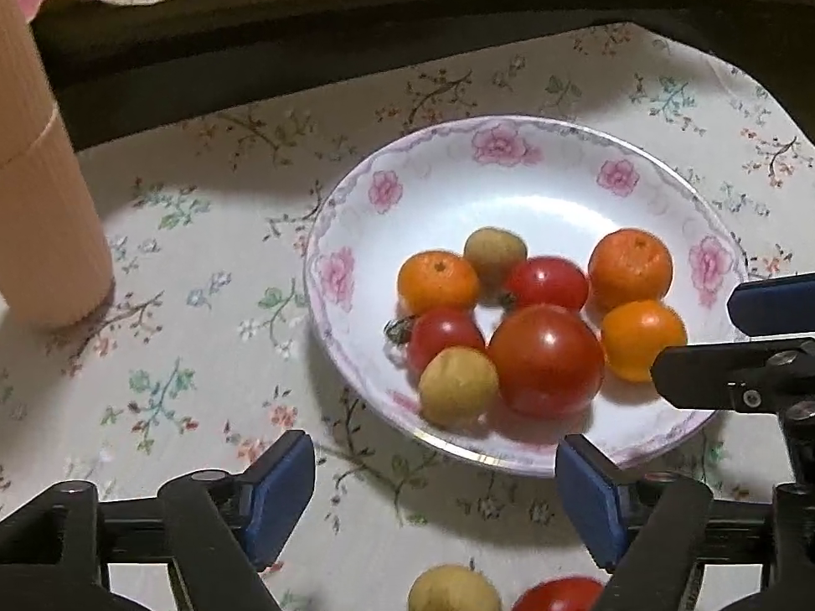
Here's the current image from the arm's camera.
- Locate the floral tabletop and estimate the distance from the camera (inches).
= (47,406), 8.8 inches
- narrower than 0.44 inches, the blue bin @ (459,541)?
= Not found
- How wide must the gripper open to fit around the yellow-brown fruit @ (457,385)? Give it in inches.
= 1.0
